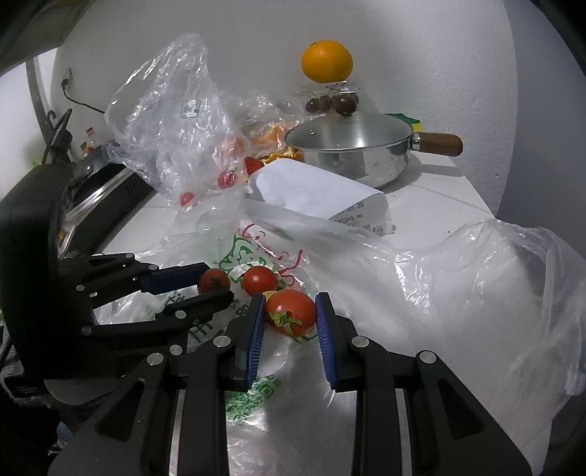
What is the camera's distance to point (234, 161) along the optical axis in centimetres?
30.6

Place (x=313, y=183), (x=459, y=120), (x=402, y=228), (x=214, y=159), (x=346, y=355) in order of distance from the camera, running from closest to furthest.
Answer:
1. (x=346, y=355)
2. (x=313, y=183)
3. (x=402, y=228)
4. (x=214, y=159)
5. (x=459, y=120)

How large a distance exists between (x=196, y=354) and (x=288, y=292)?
0.197ft

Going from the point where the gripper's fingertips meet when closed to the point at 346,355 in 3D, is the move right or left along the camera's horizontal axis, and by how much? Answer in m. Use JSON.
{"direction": "right", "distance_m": 0.020}

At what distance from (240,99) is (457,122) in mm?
510

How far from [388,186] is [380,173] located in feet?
0.13

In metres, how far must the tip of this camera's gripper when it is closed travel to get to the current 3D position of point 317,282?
0.02

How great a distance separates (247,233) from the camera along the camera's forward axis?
17.8 centimetres

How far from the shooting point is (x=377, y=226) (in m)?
0.19

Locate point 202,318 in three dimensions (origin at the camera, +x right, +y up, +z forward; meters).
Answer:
(-0.057, -0.052, 0.134)

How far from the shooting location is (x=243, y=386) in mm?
63

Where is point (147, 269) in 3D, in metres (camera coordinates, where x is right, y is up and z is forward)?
(-0.107, -0.022, 0.144)

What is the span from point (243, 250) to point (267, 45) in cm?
48.9

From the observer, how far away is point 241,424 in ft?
0.34

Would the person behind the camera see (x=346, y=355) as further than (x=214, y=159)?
No

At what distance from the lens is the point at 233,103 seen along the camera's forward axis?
0.33 m

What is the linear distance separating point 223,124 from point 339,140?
0.554 ft

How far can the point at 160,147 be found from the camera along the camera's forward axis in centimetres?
29.2

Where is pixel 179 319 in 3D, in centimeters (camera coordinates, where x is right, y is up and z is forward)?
(-6.5, -4.7, 11.6)

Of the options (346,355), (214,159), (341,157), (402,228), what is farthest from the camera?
(214,159)

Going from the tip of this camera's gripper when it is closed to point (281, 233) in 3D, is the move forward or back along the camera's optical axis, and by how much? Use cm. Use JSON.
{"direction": "forward", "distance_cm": 3.2}

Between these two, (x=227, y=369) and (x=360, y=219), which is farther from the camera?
(x=360, y=219)

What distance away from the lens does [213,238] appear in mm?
198

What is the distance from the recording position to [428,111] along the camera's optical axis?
15.71 inches

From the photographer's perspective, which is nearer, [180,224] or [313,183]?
[313,183]

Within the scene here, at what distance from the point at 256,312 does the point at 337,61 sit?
39.9 centimetres

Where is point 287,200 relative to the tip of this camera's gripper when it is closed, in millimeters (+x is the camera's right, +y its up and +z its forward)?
(-2, 63, 22)
